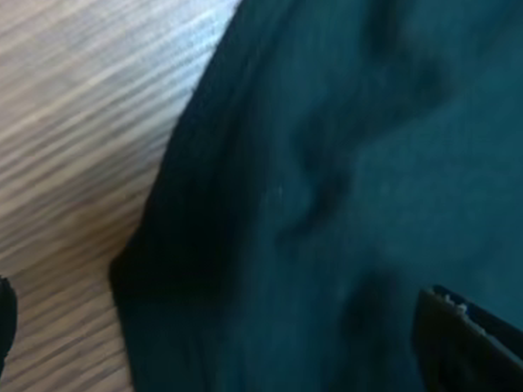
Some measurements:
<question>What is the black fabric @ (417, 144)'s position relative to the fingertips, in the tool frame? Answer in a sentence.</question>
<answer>Travel 6.1 cm to the right, 1.1 cm up and 5.1 cm forward.</answer>
